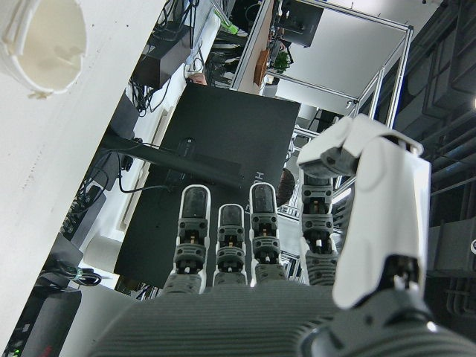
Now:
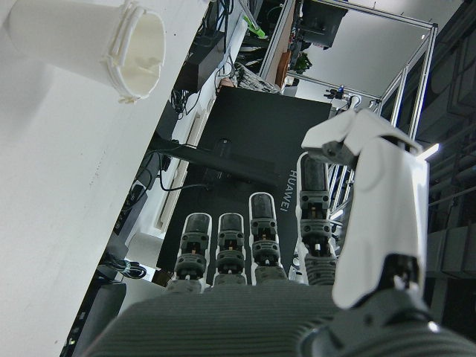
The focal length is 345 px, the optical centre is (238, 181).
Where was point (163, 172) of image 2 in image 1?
[124, 172]
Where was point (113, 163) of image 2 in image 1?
[53, 165]
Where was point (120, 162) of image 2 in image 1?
[63, 163]
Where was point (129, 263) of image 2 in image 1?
[80, 270]
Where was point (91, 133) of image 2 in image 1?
[21, 131]
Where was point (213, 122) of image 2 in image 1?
[177, 120]
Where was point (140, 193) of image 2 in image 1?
[96, 194]
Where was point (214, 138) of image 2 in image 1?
[178, 137]
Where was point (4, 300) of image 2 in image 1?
out of view
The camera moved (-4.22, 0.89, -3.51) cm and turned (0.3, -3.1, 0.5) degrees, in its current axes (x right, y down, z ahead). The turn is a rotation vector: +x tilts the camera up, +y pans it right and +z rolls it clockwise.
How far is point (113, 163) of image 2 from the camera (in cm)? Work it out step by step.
In image 1: (53, 165)
Lens distortion: small
With the camera's turn undone = (53, 165) rotated by (-0.3, 3.1, -0.5) degrees = (76, 169)
Shift in x = 76 - 113 = -37 px
Pixels from centre = 76 - 238 = -162 px
Depth = (focal length * move right - pixels from centre * move ahead) / shift = (345 * (-4.22) - (-162) * (-3.51)) / (-37) = (-1455.9 - 568.62) / (-37) = -2024.52 / (-37) = 54.7 cm
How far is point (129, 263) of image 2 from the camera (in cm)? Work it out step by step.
In image 1: (80, 270)
Lens distortion: small
With the camera's turn undone = (80, 270) rotated by (-0.3, 3.1, -0.5) degrees = (103, 271)
Shift in x = 103 - 129 = -26 px
Pixels from centre = 103 - 238 = -135 px
Depth = (focal length * move right - pixels from centre * move ahead) / shift = (345 * (-4.22) - (-135) * (-3.51)) / (-26) = (-1455.9 - 473.85) / (-26) = -1929.75 / (-26) = 74.2 cm
